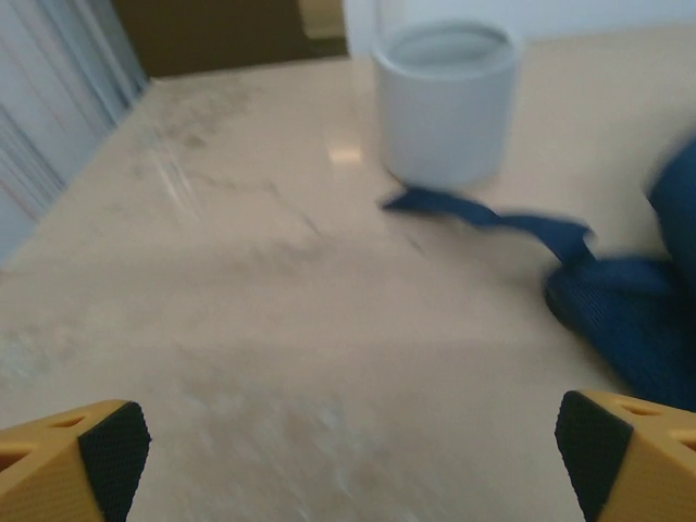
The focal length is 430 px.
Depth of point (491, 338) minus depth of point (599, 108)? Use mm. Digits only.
-106
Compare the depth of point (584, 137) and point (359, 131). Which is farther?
point (359, 131)
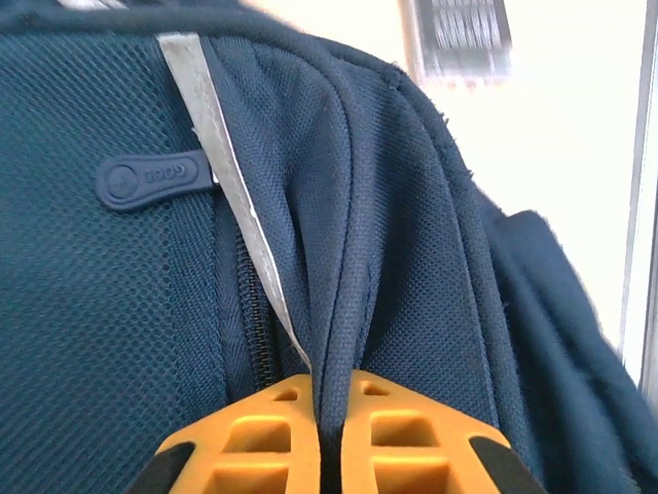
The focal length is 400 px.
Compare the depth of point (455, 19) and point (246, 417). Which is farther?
point (455, 19)
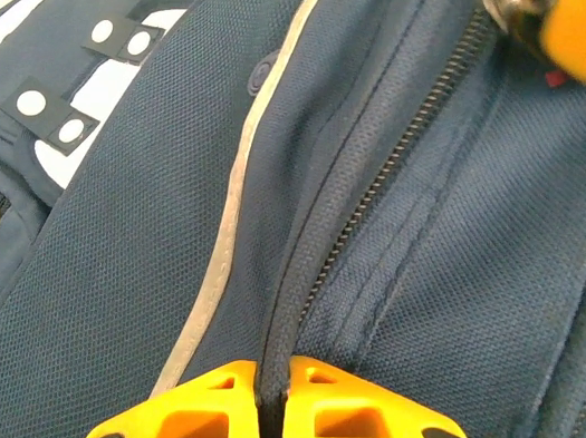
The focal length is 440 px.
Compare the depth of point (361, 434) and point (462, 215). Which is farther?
point (462, 215)
